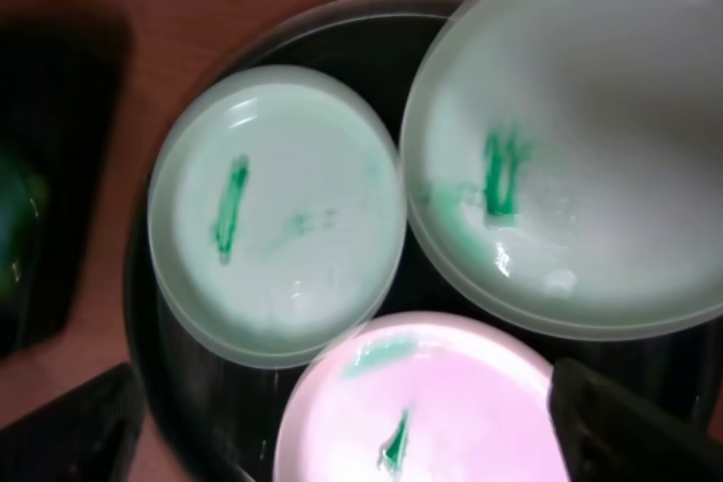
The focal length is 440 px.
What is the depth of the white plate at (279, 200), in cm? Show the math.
Real size ≈ 19.5 cm
Edge pixels: (277, 67), (277, 366)
Size in the image = 366 - 67 = 299 px
Distance = focal length * real size / size in the image = 440 * 19.5 / 299 = 28.7 cm
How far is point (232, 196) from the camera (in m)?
0.307
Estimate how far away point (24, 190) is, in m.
0.360
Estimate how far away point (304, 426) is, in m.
0.280
